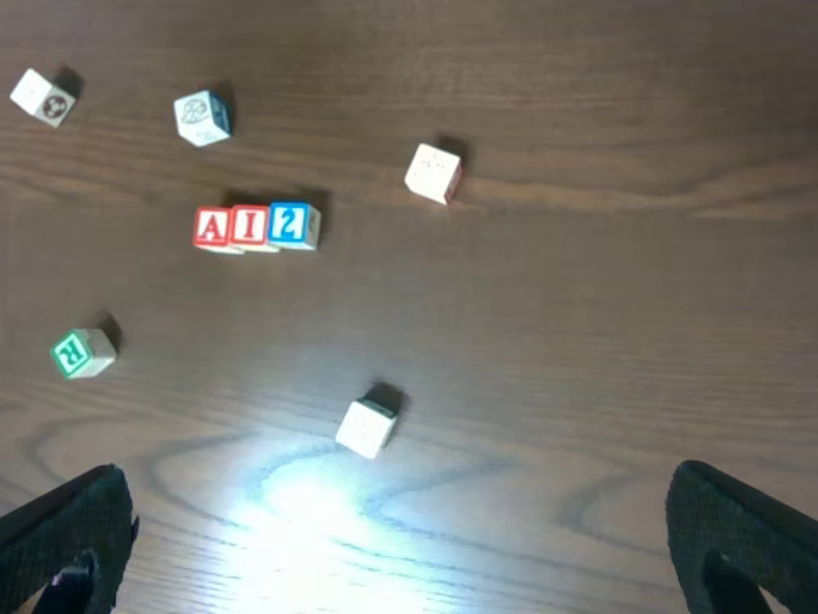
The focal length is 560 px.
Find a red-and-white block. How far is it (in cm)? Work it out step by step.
Position in the image: (212, 239)
Endpoints: (218, 208), (218, 251)
Size in the image = 251 - 208 = 43 px
Actual size ≈ 3.2 cm
Distance = focal length · actual size / size in the image = 560 · 3.2 / 43 = 41.7 cm
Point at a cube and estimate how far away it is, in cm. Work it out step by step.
Position in the image: (435, 169)
Endpoints: (410, 164), (458, 183)
Size in the image = √((458 - 410)² + (183 - 164)²) = 52 px
Actual size ≈ 3.6 cm
Distance = focal length · actual size / size in the image = 560 · 3.6 / 52 = 38.8 cm
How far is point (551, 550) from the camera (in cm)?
38.2
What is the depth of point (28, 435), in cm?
47.3
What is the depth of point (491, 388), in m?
0.398
